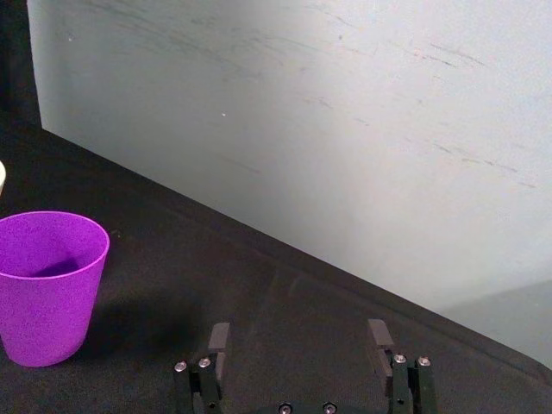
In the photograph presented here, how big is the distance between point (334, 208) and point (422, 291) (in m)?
0.26

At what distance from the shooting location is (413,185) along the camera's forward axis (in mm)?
649

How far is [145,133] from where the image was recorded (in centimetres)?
79.5

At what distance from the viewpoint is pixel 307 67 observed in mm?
633

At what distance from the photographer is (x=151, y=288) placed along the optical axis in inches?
12.69

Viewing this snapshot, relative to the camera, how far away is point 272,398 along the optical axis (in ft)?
0.92

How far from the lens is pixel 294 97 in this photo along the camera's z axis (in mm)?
659

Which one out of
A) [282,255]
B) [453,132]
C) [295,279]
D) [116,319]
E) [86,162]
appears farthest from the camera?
[453,132]

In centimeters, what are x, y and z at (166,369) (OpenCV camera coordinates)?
(-8.8, 13.1, 27.3)

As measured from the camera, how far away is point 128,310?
0.30 meters

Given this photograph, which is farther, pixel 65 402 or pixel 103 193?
pixel 103 193

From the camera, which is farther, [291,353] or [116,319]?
[291,353]

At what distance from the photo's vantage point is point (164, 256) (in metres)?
0.35

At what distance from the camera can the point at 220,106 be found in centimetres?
71.2

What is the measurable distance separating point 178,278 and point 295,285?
0.12 m

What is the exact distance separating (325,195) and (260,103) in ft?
0.76

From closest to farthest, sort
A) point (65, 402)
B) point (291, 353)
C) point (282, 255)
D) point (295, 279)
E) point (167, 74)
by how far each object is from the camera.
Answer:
point (65, 402) < point (291, 353) < point (295, 279) < point (282, 255) < point (167, 74)

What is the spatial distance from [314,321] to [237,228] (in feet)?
0.49

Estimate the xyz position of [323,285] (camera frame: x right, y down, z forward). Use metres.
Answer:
(0.054, 0.088, 0.386)

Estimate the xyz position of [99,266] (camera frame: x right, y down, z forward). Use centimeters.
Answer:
(-11.3, 3.8, 21.7)

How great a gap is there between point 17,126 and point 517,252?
0.86 metres

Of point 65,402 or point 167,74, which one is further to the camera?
point 167,74

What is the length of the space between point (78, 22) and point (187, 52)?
0.920 feet
